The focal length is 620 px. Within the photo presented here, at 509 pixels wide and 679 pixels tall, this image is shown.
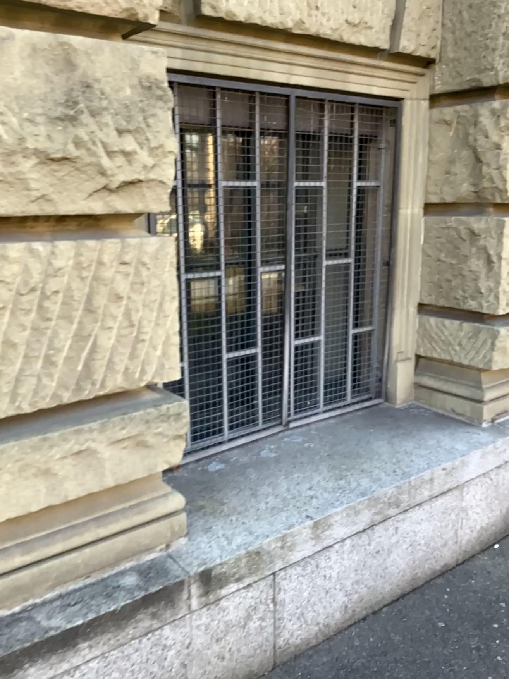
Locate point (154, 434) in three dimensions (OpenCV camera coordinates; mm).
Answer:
(-297, 282, 1853)

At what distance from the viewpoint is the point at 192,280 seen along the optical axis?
8.13 ft

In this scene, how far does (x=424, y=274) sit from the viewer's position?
3.18 m

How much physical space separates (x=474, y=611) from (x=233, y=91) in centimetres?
229

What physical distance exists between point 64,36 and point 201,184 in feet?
3.03

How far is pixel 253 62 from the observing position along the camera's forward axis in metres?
2.42

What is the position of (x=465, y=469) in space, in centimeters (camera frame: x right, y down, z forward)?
(91, 56, 270)

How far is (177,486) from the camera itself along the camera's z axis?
240 cm

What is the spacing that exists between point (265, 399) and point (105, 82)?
5.58ft

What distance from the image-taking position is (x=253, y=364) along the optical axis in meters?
2.84

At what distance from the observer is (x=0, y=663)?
5.18 ft

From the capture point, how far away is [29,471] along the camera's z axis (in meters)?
1.64

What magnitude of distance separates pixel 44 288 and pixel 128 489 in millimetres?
693

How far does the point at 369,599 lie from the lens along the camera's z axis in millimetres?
2497

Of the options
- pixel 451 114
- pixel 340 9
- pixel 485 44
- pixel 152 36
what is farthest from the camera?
pixel 451 114

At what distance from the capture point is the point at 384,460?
2.67m

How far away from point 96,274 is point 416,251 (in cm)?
193

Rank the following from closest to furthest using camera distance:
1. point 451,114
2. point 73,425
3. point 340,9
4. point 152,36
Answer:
1. point 73,425
2. point 152,36
3. point 340,9
4. point 451,114

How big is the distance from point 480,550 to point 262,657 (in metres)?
1.30

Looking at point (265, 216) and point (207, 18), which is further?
point (265, 216)

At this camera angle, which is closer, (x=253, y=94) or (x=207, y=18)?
(x=207, y=18)

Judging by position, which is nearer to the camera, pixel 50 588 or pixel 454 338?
pixel 50 588

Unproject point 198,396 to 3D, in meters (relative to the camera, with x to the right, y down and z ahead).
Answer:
(-0.24, 0.24, 2.62)
